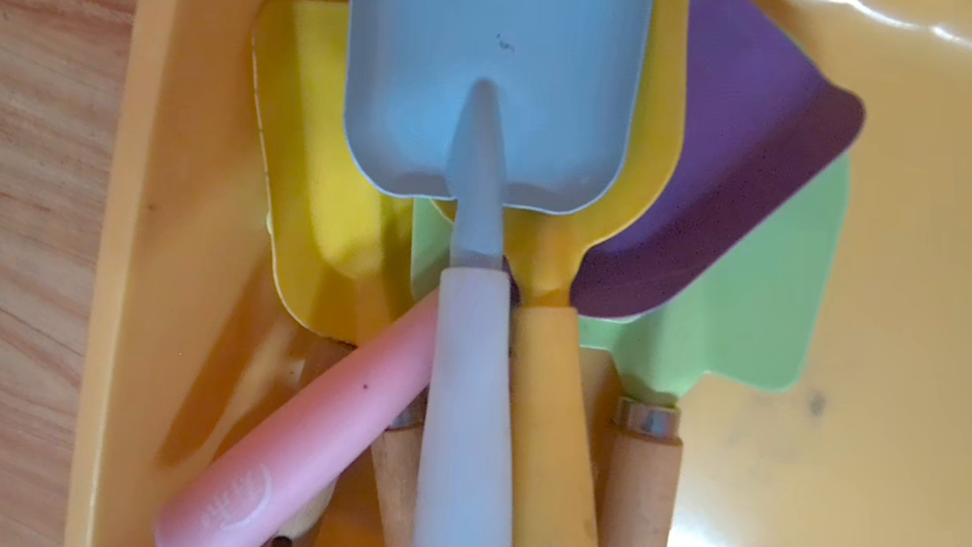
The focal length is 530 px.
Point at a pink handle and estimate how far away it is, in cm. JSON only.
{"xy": [300, 447], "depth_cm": 13.5}
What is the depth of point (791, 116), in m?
0.130
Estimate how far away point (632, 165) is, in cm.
13.2
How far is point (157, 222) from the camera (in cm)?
11.3
